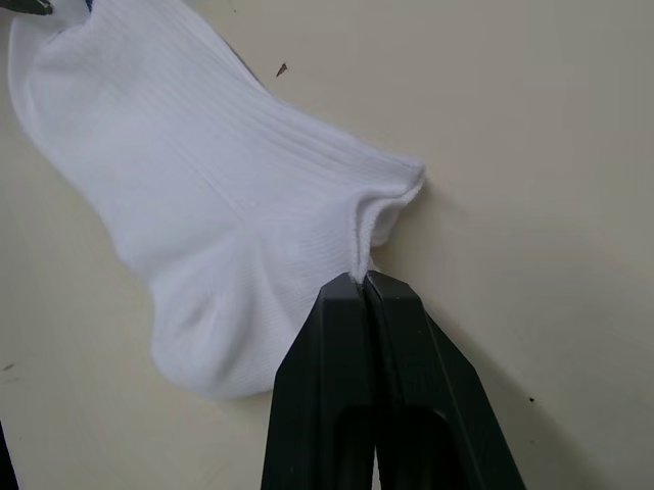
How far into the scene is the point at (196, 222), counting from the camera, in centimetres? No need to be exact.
Roughly 14 centimetres.
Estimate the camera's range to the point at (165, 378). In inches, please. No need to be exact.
Looks like 5 inches.
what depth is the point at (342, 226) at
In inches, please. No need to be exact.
The point at (342, 226) sits about 4 inches away.
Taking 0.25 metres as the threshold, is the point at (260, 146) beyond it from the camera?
No
